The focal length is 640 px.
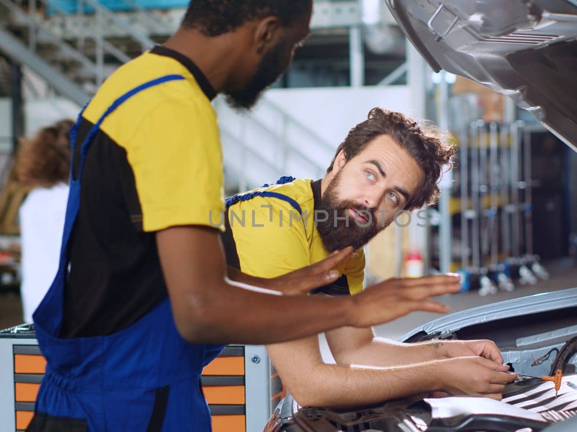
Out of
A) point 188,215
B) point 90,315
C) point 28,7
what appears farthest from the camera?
point 28,7

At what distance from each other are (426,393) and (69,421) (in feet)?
3.07

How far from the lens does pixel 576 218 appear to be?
10.6 metres

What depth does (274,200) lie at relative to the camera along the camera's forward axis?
5.97 feet

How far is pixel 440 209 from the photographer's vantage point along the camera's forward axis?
774 centimetres

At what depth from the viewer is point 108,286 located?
109cm

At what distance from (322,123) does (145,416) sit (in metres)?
6.94

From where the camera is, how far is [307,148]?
794 cm

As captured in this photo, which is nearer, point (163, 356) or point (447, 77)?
point (163, 356)

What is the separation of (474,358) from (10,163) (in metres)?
8.95

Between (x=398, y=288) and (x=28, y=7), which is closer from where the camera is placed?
(x=398, y=288)

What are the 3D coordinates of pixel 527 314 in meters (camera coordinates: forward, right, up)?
(2.05, 0.78, -0.32)

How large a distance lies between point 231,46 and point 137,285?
0.44 meters

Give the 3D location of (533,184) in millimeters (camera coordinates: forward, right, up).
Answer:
(9841, 3845, 502)

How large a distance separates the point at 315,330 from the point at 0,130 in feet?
32.3

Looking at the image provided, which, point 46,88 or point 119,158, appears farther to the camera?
point 46,88

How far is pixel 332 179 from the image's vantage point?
1.92m

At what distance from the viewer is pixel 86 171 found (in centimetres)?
107

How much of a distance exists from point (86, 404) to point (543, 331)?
1.56 m

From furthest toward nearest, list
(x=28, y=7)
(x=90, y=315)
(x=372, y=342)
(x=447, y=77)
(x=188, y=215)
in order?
(x=28, y=7) > (x=447, y=77) > (x=372, y=342) > (x=90, y=315) > (x=188, y=215)

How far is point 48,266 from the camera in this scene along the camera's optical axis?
3.26m

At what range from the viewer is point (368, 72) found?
46.0 ft

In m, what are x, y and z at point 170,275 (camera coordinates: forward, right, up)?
(0.96, -0.18, -0.09)
